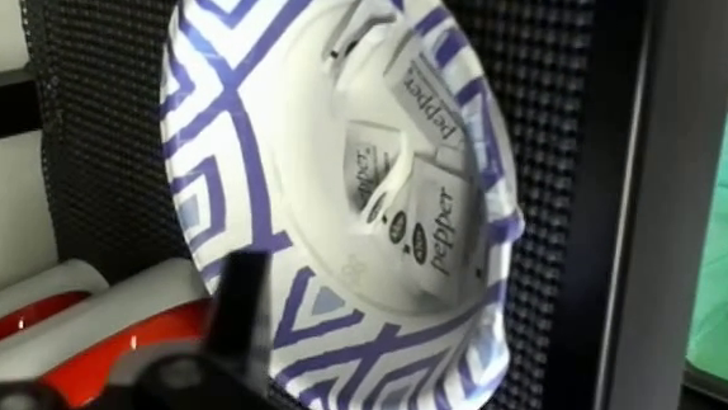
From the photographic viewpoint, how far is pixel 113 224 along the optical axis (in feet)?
1.428

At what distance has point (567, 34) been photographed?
0.225 meters

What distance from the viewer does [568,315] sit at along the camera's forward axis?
0.821 feet

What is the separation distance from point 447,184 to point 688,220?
0.214 feet

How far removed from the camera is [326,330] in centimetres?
27.7

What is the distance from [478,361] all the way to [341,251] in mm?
67

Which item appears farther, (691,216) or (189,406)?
(691,216)

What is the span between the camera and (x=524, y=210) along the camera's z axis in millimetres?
249

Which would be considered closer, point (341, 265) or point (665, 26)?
point (665, 26)

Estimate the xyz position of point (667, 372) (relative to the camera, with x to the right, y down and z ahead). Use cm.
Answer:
(8.8, 4.9, 27.4)

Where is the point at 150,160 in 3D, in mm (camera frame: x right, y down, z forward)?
(-91, -19, 392)

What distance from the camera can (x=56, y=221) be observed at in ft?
1.597

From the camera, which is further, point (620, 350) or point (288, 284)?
point (288, 284)

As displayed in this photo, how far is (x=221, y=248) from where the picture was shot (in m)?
0.287

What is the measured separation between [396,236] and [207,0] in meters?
0.084

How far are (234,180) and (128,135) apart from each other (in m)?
0.136

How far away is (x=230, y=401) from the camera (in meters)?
0.110

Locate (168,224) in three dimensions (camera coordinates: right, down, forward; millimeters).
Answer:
(-84, 8, 398)

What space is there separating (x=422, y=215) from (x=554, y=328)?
47 millimetres

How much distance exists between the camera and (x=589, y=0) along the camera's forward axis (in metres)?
0.218

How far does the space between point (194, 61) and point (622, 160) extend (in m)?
0.121

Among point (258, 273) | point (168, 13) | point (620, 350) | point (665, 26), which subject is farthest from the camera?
point (168, 13)

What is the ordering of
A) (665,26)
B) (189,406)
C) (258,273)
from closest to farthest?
1. (189,406)
2. (258,273)
3. (665,26)
